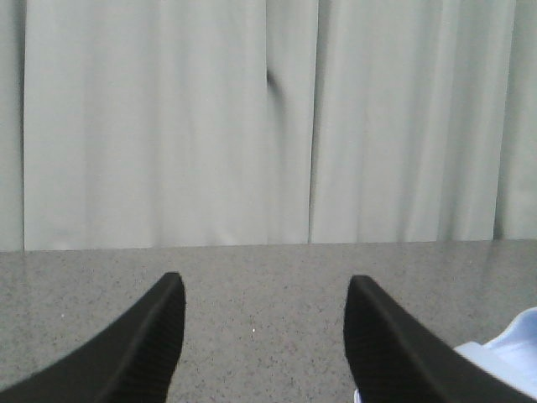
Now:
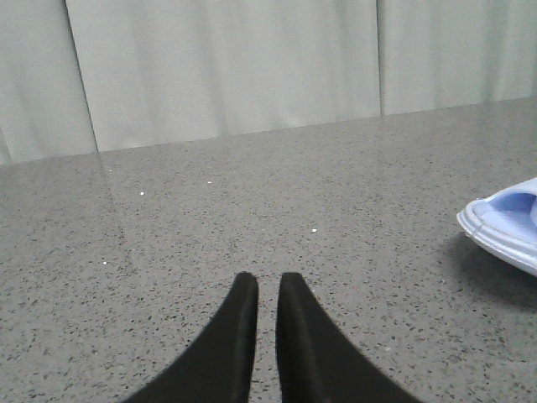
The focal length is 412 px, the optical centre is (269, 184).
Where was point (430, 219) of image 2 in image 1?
[334, 381]
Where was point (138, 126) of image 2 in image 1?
[72, 229]
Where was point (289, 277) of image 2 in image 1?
on the gripper
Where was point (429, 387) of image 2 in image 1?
out of view
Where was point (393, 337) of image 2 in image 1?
out of view
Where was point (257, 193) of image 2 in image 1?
hidden
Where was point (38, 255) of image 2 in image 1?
out of view
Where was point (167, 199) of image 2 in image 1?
[88, 326]
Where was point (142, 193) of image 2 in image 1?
[62, 315]
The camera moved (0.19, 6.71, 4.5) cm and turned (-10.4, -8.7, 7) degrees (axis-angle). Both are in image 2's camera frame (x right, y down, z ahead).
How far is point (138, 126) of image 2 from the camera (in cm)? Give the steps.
Same point in image 1: (72, 229)
Lens distortion: small
With the camera's turn undone = (72, 229) rotated by (10.4, 8.7, -7) degrees = (147, 172)
Disparity in y = 172 − 126 = 46 px
Pixels from centre = 172 − 184 = -12 px
Depth = (focal length × move down − pixels from centre × move ahead) / disparity = (412 × 6.71 − (-12) × 4.5) / 46 = (2764.52 − (-54)) / 46 = 2818.52 / 46 = 61.3 cm
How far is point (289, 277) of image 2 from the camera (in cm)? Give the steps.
Same point in image 1: it moves with the camera, so can't triangulate
Depth by eye ≈ 10.9 cm
